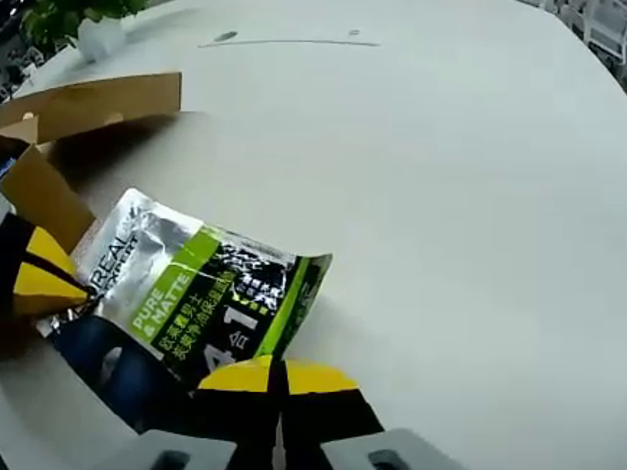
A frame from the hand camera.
Looking through the camera, the point at column 285, row 204 is about 192 mm away.
Relative to the camera, the point at column 302, row 41 sits at a depth of 349 mm.
From the viewpoint of this photo, the point at column 412, row 88 is 254 mm away.
The z-distance from the camera to the point at column 363, row 369 is 132 mm.
The point at column 406, row 142 is at a depth of 212 mm.
The z-distance from the camera to the point at column 402, row 266 is 159 mm.
Looking through the camera, the point at column 418, row 310 is about 145 mm away.
